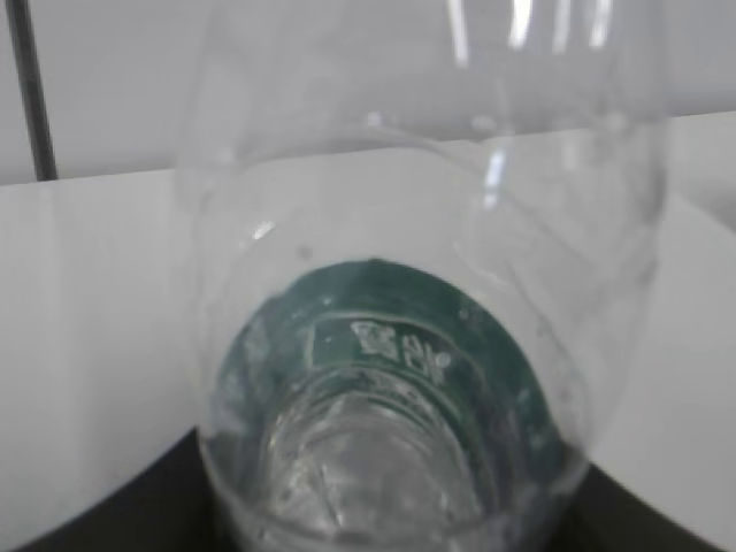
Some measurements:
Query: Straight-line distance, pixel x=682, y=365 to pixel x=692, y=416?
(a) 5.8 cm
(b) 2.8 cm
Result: b
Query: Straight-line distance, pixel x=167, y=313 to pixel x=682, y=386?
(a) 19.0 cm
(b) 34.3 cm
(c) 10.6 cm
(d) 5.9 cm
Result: a
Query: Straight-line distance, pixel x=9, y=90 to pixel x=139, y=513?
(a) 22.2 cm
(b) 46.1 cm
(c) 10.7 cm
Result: a
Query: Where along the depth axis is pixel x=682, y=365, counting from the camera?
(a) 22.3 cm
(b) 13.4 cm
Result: a
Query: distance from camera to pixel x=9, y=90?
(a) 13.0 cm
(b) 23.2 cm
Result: b
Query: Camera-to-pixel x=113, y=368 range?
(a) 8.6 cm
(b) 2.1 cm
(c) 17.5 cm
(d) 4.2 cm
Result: c
